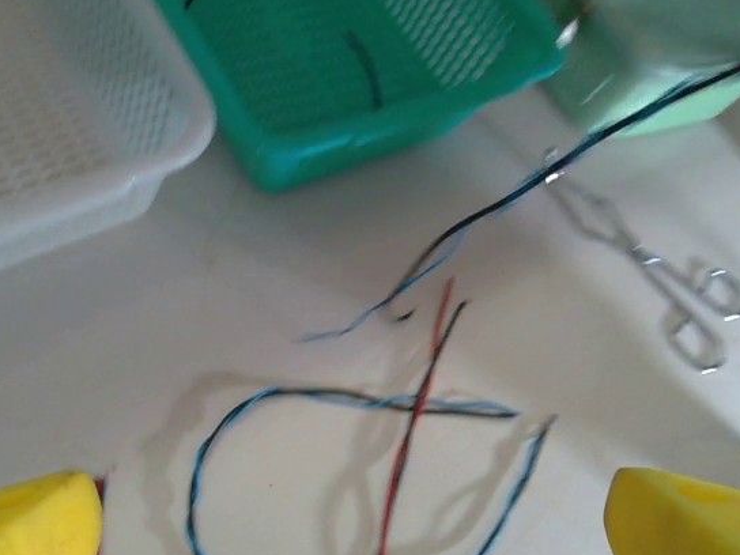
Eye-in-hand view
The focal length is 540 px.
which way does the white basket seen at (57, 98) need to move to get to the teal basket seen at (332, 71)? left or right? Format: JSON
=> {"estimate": "right"}
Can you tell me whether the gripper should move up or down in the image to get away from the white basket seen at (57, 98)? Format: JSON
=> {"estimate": "down"}
